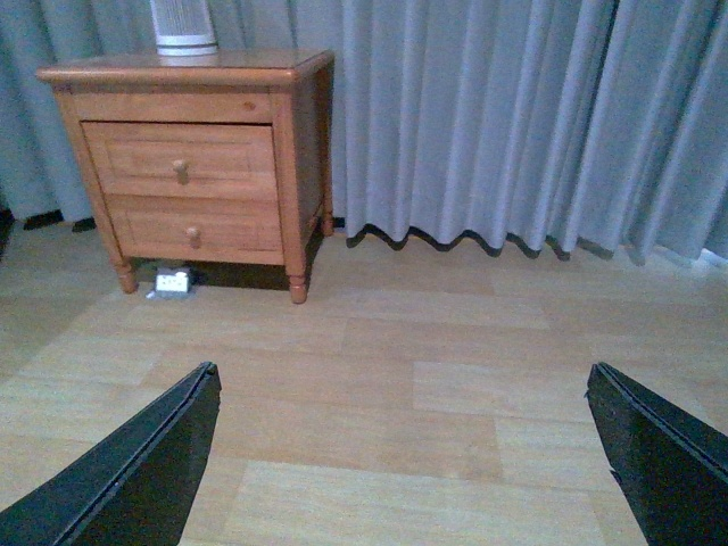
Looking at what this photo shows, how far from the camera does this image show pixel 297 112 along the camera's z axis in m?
0.841

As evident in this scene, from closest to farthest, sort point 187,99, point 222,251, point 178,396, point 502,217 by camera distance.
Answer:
point 178,396, point 187,99, point 222,251, point 502,217

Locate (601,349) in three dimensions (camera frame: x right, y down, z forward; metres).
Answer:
(0.495, 0.149, 0.939)

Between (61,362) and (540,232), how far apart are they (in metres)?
1.115

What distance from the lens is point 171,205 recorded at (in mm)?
912

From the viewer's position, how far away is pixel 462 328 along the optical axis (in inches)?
39.45

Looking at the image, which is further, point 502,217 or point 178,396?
point 502,217

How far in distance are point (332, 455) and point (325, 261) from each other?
0.605m

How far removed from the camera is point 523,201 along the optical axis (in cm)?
113.6

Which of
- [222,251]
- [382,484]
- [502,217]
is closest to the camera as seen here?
[382,484]

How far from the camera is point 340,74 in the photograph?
1.018 metres

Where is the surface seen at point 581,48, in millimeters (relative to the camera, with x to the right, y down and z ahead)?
(443, -469, 914)

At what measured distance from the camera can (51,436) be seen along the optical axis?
0.734 meters

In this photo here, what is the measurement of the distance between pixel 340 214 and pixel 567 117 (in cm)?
59.5

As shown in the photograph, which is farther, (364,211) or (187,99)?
(364,211)

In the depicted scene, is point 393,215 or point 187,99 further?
point 393,215

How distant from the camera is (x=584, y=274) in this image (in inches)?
45.76

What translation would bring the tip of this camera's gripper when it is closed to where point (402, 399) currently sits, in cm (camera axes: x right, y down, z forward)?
(6.1, 19.7, 71.8)

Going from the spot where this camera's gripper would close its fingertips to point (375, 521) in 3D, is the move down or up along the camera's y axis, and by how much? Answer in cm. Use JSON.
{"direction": "down", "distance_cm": 31.2}

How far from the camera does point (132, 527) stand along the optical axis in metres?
0.070

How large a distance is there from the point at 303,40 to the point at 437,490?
93.4cm

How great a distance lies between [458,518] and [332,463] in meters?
0.201

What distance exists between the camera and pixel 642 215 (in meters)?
1.116

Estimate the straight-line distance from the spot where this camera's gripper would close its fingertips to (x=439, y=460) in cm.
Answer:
66.7

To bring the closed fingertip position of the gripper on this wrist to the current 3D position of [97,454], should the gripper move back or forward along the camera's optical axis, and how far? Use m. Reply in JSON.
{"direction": "back", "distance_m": 0.029}

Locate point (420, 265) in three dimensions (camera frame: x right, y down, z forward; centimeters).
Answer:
(14.8, -3.3, 119.8)

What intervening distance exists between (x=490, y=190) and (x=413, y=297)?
332 mm
